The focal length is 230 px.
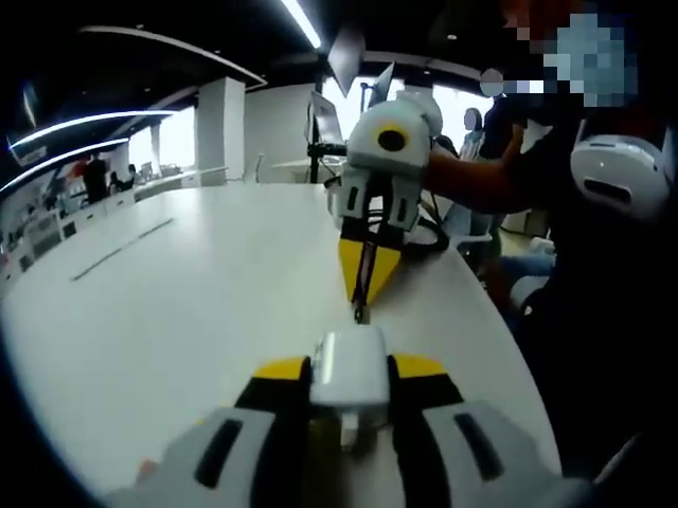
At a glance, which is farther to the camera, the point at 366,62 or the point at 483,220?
the point at 366,62

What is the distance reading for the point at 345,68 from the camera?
75.9 centimetres

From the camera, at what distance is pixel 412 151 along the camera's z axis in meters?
0.172

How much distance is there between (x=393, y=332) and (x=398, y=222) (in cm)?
9.5

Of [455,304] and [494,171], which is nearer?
[455,304]

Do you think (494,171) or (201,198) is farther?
(201,198)

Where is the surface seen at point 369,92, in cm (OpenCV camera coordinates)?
(20.4, -136.2, 151.6)

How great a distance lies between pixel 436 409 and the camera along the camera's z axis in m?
0.062

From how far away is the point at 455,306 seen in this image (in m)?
0.182

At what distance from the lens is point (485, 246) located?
94.9cm

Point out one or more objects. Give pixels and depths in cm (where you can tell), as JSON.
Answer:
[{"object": "white charger adapter", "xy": [351, 368], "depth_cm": 9.2}, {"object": "person", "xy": [593, 243]}, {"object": "white table", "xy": [180, 307], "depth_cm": 16.0}, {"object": "black cable", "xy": [429, 238]}]

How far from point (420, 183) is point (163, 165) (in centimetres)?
456.3

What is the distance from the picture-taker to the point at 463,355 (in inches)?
5.16

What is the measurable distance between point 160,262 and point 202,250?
68 millimetres

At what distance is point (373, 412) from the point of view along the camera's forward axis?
77 mm

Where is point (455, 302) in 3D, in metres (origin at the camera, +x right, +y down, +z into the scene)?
(0.102, 0.044, 0.188)

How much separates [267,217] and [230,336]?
11.89 inches

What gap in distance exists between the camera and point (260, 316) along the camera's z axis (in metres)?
0.164
